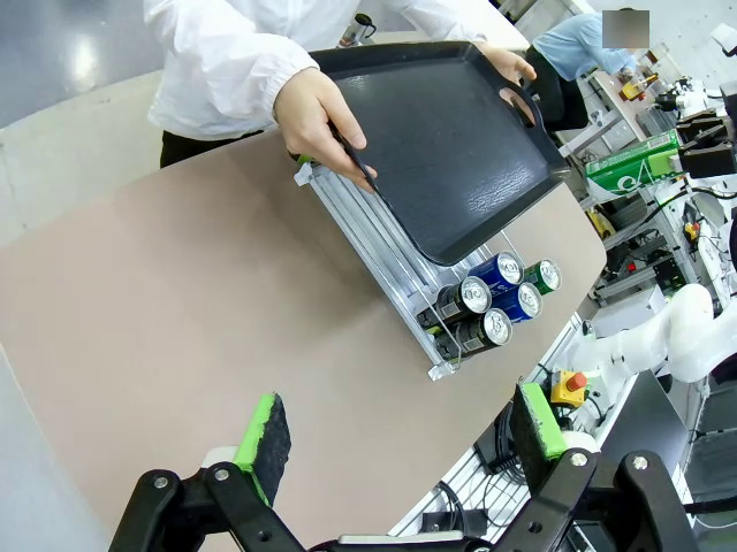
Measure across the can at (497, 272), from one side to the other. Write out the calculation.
Actual span ≈ 5.0 cm
Edge pixels: (490, 259), (507, 290)
Span in pixels = √((507 - 490)² + (290 - 259)²) = 35 px
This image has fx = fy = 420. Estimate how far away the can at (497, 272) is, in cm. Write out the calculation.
Depth = focal length × actual span / span in pixels = 420 × 5.0 / 35 = 60.0 cm
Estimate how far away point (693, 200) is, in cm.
211.4
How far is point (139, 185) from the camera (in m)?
0.508
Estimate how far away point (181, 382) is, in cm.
45.4
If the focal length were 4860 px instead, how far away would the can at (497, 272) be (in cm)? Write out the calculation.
Depth = focal length × actual span / span in pixels = 4860 × 5.0 / 35 = 694.3 cm
